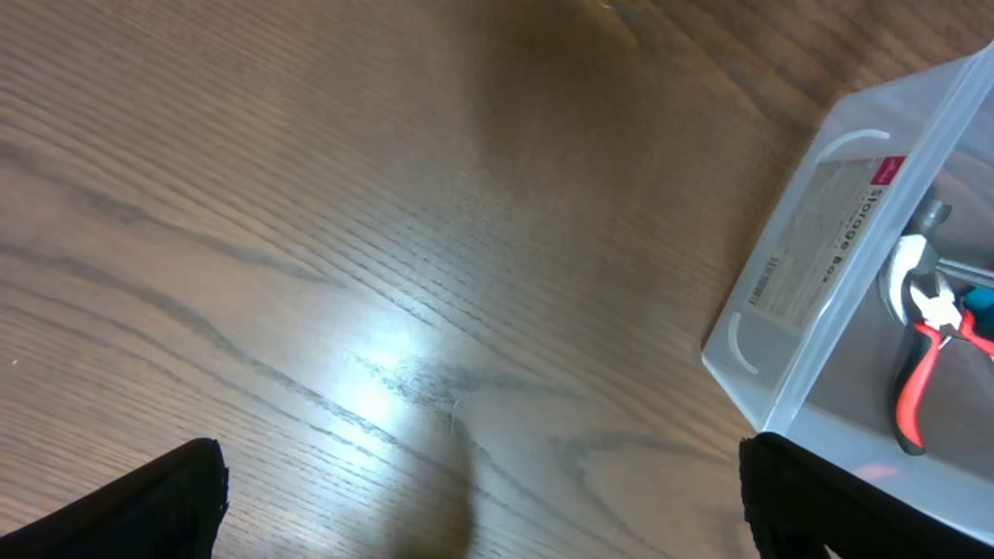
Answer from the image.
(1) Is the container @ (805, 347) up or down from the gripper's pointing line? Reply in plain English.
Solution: Shift down.
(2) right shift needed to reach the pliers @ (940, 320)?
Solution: yes
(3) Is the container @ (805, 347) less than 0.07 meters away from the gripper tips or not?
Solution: no
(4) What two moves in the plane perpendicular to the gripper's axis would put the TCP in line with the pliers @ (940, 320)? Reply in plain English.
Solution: Shift 0.242 meters right and 0.068 meters down.
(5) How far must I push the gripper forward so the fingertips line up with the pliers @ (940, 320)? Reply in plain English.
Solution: Around 0.166 meters to go.
